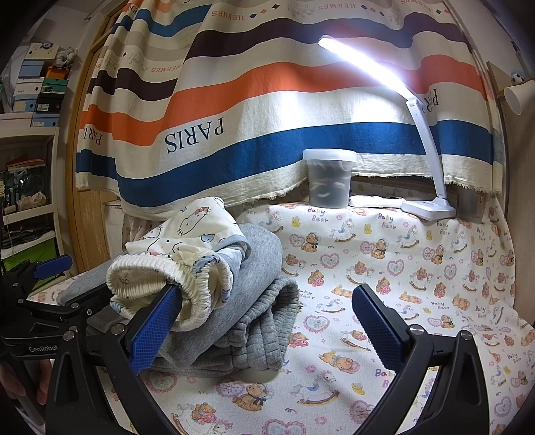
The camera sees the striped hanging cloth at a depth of 30.3 centimeters.
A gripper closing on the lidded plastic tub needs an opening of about 7.9 centimeters.
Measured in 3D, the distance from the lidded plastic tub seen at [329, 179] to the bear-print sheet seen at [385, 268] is 19.9 centimeters.
